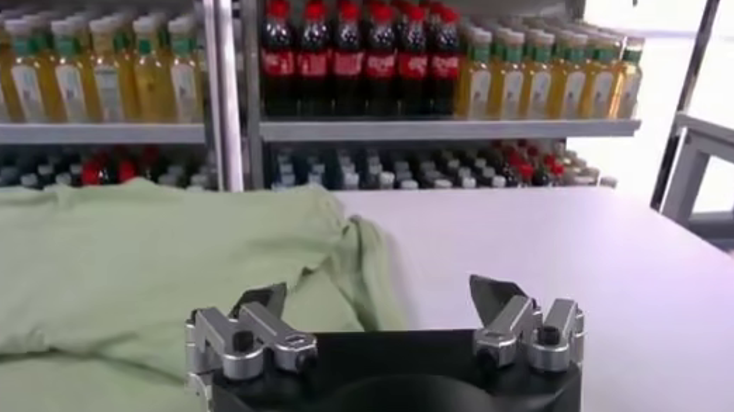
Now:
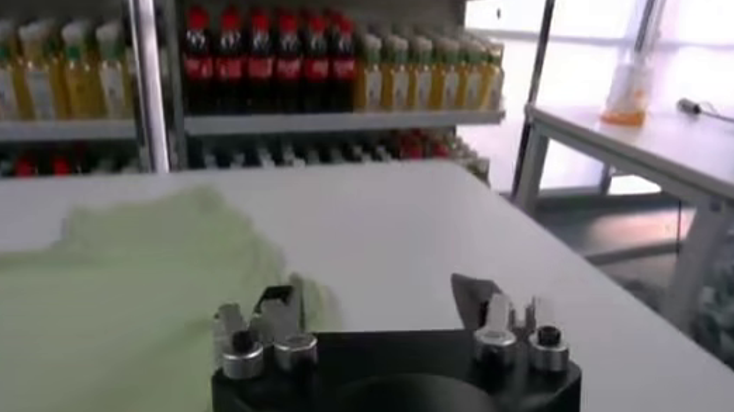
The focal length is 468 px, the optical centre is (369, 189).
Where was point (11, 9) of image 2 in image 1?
[88, 0]
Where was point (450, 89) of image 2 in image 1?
[573, 92]
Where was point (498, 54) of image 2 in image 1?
[636, 49]
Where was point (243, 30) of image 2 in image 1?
[330, 21]
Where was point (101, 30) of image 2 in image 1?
[175, 22]
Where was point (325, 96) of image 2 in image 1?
[423, 98]
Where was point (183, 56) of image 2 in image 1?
[262, 51]
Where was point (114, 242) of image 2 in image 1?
[142, 309]
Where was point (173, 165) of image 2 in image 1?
[246, 174]
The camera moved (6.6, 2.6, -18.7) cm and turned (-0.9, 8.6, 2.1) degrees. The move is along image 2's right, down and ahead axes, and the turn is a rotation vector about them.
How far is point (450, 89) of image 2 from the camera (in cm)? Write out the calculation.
Match in image 1: (573, 92)
Lens distortion: small
With the camera's turn undone = (573, 92) rotated by (0.9, -8.6, -2.1) degrees = (491, 84)
Disparity in x = 491 - 450 = 41 px
Pixels from centre = 491 - 369 = 122 px
Depth = (focal length * move right - pixels from centre * move ahead) / disparity = (468 * 6.6 - 122 * (-18.7)) / 41 = (3088.8 - (-2281.4)) / 41 = 5370.2 / 41 = 131.0 cm
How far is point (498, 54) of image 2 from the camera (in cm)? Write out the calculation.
Match in image 1: (636, 49)
Lens distortion: small
With the camera's turn undone = (636, 49) rotated by (0.9, -8.6, -2.1) degrees = (546, 43)
Disparity in x = 546 - 498 = 48 px
Pixels from centre = 546 - 369 = 177 px
Depth = (focal length * move right - pixels from centre * move ahead) / disparity = (468 * 6.6 - 177 * (-18.7)) / 48 = (3088.8 - (-3309.9)) / 48 = 6398.7 / 48 = 133.3 cm
